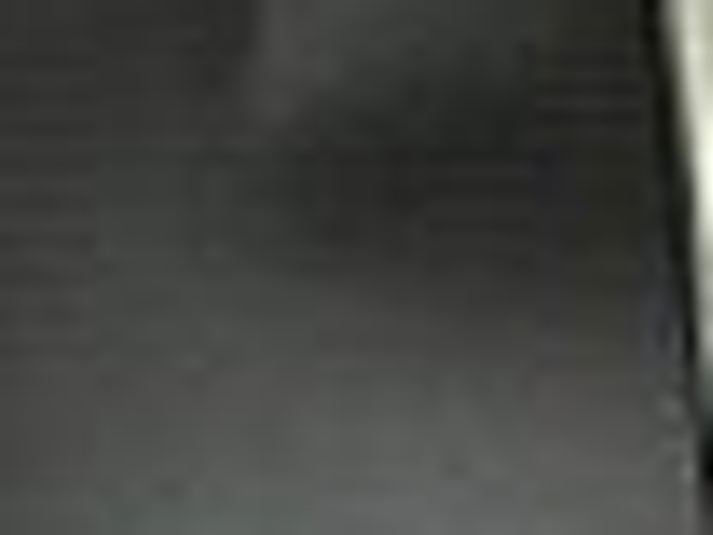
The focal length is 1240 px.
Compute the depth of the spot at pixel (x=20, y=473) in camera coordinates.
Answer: Roughly 27.8cm.
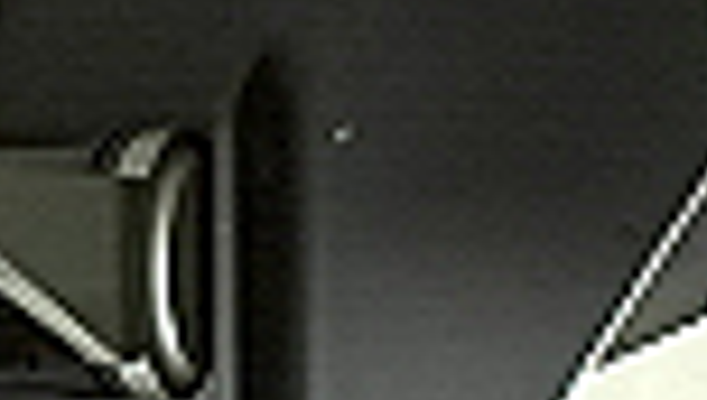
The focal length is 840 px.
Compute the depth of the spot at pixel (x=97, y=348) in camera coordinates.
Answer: Roughly 31.2cm.
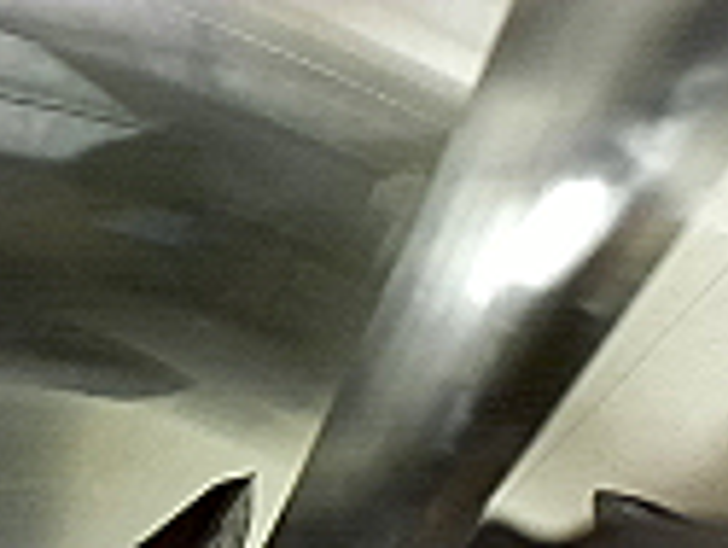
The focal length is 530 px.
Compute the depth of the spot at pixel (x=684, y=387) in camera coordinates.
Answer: Roughly 71.7cm.
